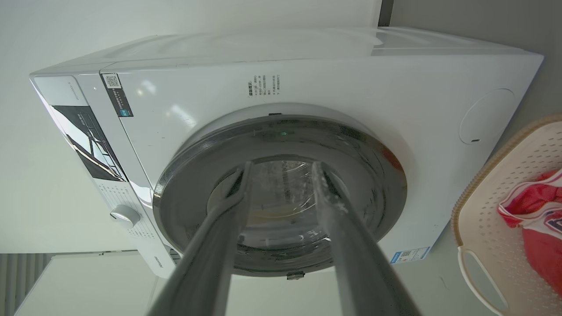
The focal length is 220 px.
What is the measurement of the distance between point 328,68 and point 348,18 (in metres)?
0.67

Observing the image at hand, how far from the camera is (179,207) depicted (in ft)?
1.30

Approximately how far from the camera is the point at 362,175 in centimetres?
39.9

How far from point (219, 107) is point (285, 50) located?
0.508 feet

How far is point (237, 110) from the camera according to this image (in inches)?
13.44

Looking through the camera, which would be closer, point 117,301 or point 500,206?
point 500,206

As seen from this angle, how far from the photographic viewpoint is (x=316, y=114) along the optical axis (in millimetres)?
319

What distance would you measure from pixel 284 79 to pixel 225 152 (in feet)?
0.47

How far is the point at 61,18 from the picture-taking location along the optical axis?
735mm

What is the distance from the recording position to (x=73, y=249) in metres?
1.44

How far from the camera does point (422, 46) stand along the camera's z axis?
1.251ft

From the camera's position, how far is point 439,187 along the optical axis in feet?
1.68

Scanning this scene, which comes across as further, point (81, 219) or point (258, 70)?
point (81, 219)

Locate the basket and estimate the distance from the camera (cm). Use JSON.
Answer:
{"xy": [491, 210], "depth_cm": 40.3}

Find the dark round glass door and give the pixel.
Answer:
(281, 198)

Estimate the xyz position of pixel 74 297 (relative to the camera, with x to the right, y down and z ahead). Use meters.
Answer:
(-1.226, 0.847, 1.222)

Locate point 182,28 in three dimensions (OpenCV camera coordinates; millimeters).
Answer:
(-361, -480, 796)

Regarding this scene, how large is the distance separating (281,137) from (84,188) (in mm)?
1361

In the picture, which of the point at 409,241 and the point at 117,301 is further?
the point at 117,301
